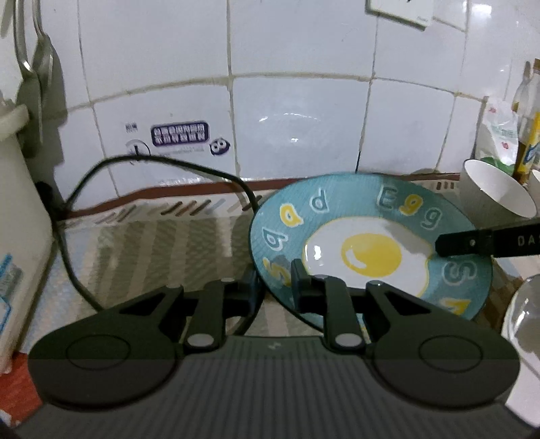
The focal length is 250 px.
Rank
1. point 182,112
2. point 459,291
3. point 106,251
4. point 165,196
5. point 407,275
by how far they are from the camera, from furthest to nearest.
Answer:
point 165,196, point 182,112, point 106,251, point 407,275, point 459,291

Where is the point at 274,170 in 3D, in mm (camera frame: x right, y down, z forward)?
(3, -43, 288)

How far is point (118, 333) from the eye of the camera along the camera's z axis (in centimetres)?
5.6

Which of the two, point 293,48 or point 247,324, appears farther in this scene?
point 293,48

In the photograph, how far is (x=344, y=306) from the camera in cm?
7.8

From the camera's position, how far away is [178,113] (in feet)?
0.745

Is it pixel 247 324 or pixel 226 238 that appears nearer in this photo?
pixel 247 324

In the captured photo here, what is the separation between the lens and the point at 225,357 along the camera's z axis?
0.171 ft

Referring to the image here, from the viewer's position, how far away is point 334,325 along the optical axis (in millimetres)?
66

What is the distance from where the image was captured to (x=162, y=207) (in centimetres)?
24.8

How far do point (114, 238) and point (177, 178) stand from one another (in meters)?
0.098

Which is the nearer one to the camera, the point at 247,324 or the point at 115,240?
the point at 247,324

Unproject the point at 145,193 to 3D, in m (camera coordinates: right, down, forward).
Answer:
(-0.144, -0.016, 0.262)

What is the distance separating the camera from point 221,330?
0.064 metres

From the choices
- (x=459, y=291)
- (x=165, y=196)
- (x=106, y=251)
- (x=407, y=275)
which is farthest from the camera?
(x=165, y=196)

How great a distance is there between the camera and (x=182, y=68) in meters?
0.200

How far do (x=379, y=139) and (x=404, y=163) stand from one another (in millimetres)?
63

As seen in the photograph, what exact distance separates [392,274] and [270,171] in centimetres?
17.7

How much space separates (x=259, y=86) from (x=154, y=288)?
8.05 inches

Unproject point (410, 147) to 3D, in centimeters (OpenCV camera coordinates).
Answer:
(18.8, -8.1, 29.9)

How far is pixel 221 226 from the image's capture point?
0.765 ft

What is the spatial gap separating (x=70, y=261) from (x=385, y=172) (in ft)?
1.294

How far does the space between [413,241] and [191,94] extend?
0.246 meters
